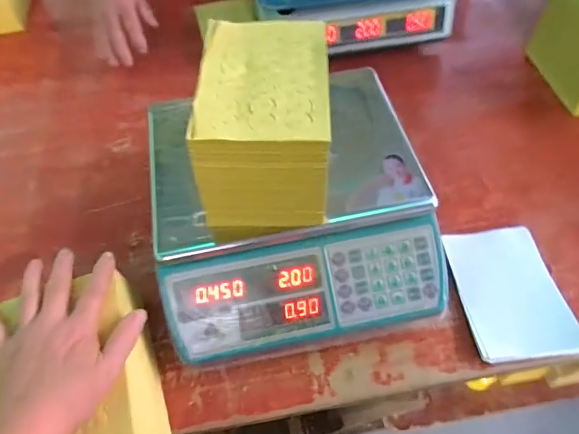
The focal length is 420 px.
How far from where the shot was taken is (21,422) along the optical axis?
307 millimetres

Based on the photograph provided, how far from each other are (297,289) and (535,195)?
0.349 metres

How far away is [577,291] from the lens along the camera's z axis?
18.83 inches

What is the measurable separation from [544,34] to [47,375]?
30.61 inches

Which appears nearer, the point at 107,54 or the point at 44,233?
the point at 44,233

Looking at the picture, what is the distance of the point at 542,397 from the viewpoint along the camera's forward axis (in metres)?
0.899

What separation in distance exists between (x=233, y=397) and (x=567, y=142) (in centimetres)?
56.1

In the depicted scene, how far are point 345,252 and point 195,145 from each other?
0.191 m

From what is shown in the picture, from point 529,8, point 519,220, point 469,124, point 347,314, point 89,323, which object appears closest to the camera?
point 89,323

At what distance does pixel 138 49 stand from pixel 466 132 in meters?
0.541

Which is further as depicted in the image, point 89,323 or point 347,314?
point 347,314

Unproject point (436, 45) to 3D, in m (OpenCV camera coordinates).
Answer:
(0.260, -0.302, 0.740)

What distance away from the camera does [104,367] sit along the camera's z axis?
34.9cm

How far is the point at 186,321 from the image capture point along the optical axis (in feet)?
1.394

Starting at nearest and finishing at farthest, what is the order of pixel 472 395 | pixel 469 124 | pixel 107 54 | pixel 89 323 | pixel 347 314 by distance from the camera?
pixel 89 323
pixel 347 314
pixel 469 124
pixel 107 54
pixel 472 395

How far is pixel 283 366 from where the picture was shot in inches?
17.80

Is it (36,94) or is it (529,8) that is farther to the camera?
(529,8)

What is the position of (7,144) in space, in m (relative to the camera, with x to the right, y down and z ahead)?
(-0.432, -0.111, 0.643)

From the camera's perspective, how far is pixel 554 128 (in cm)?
60.5

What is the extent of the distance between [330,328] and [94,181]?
39.3 cm

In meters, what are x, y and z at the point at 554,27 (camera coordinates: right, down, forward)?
(0.390, -0.278, 0.618)

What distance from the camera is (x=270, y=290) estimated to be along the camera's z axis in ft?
1.432

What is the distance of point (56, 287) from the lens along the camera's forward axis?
15.48 inches
